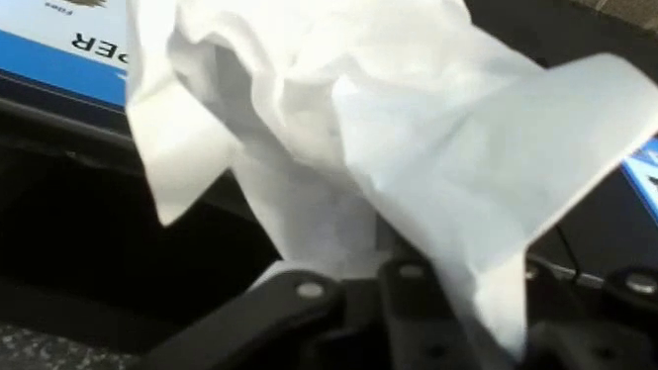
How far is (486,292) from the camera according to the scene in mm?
117

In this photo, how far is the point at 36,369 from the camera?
0.226m

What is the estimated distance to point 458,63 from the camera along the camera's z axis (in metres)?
0.149

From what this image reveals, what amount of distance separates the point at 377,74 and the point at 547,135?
0.036m

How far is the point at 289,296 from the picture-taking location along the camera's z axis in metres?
0.115

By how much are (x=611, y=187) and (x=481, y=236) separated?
44.6cm

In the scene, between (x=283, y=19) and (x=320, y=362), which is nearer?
(x=320, y=362)

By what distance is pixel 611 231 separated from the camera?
1.573 ft

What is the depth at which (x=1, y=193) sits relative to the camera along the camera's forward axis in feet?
1.561

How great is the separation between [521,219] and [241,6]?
0.072 meters

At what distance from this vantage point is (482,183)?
5.13 inches

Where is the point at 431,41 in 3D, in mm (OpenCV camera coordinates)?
(21, -30, 151)

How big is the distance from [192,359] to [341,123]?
0.199 feet

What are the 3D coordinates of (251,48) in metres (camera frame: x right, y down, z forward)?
(-0.016, -0.028, 0.150)

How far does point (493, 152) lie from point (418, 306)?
1.41 inches

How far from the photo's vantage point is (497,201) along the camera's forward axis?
127 millimetres

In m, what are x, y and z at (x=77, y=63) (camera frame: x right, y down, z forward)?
(-0.142, -0.068, 0.398)

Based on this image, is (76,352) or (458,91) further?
(76,352)

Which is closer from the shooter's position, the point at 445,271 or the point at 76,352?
the point at 445,271

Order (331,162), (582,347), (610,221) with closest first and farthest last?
(582,347)
(331,162)
(610,221)

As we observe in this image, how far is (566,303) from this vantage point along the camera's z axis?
0.390ft

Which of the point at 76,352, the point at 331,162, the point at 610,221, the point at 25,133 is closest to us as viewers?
the point at 331,162

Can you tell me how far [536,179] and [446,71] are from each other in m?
0.032
